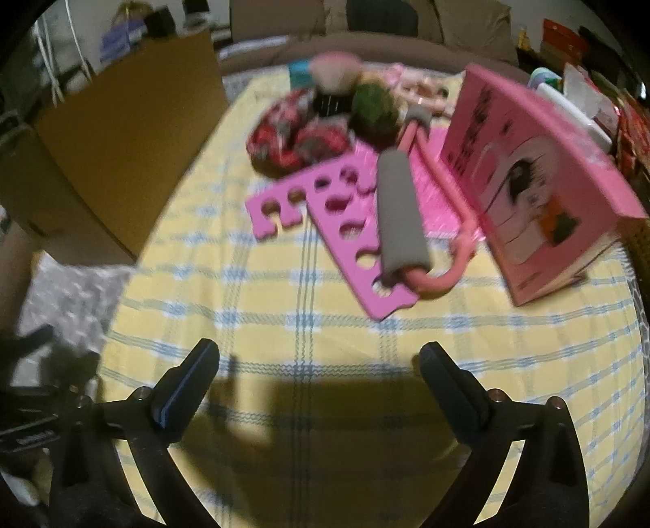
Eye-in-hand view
Prompt: Please report the distance between the lens and the point at (278, 309). No need to be exact. Reply in plain English.
Response: About 15 centimeters.

Prompt: How much further from the camera does the point at (367, 174) appear to be than the point at (273, 316)? No need to be exact. Reply in plain English.
Response: About 4 centimeters further away.

Prompt: What's the camera depth reading for the point at (216, 474)? No need to be exact. Reply in plain English.
Response: 10 centimeters, roughly.

